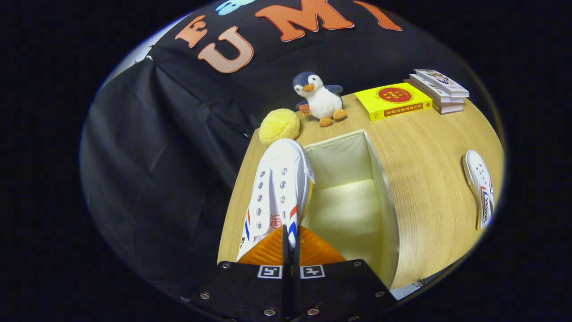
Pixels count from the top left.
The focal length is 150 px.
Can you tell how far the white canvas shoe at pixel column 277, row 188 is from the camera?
~161 millimetres.
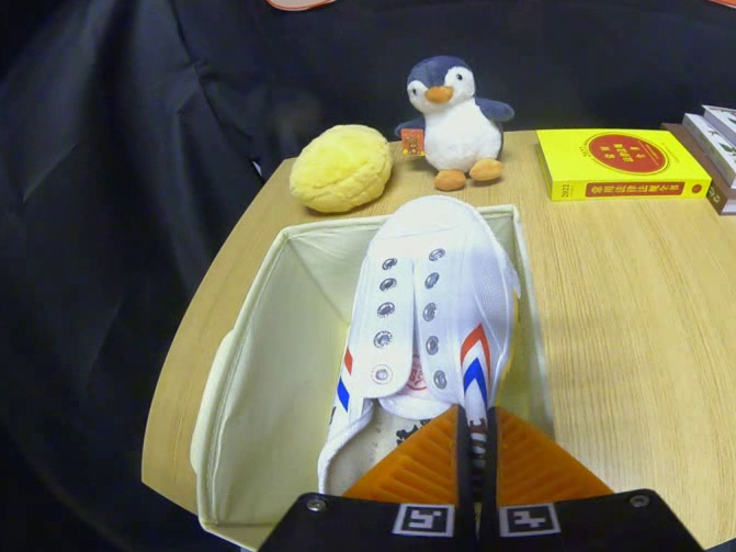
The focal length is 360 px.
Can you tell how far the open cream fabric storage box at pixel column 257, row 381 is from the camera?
~233 millimetres.
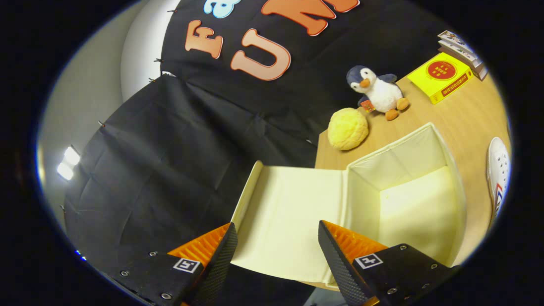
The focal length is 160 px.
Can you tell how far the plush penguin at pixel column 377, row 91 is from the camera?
~400 millimetres.
